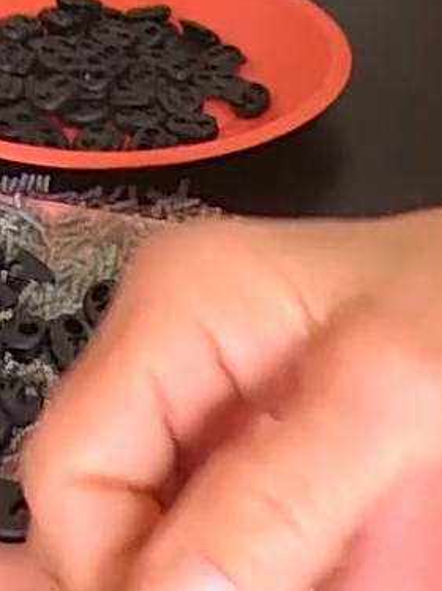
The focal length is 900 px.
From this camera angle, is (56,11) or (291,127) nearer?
(291,127)

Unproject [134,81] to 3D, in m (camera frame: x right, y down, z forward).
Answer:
(-0.038, -0.094, 0.397)

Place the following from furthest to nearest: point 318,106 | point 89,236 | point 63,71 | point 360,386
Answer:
1. point 63,71
2. point 318,106
3. point 89,236
4. point 360,386

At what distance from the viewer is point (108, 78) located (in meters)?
0.389

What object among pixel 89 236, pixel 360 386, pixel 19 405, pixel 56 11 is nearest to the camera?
pixel 360 386

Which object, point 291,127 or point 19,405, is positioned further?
point 291,127

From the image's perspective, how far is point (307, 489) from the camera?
0.132 meters

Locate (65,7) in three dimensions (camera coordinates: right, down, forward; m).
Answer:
(-0.075, -0.139, 0.438)

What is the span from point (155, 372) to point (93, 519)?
2.6 centimetres

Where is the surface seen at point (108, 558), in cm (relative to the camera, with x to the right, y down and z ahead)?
(-1.9, 4.3, 14.8)

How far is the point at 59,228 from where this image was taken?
319mm

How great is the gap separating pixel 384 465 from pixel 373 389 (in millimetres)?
12

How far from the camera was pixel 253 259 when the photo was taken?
15.4 centimetres

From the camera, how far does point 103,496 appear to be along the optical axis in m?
0.149

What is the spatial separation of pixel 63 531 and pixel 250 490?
0.113 ft

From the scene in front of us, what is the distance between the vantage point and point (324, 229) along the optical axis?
0.543 feet

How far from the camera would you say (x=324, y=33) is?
409mm

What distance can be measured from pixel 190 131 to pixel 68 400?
0.235 metres

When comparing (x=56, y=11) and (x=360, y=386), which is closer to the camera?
(x=360, y=386)

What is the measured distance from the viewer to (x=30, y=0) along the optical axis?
17.19 inches

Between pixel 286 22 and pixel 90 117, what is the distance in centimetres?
11.1

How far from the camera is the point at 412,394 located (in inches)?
5.43

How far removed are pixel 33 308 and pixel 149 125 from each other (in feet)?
0.402
